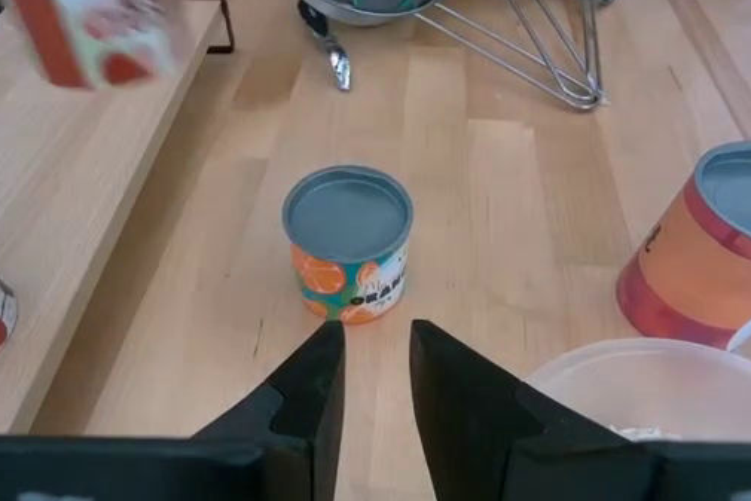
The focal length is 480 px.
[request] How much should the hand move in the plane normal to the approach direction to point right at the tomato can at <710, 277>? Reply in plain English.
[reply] The alignment correction needed for the tomato can at <710, 277> in the gripper frame is 6.0 inches right and 0.9 inches down.
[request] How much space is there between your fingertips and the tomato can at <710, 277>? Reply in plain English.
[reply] The straight-line distance between the gripper tips and the tomato can at <710, 277> is 7.1 inches.
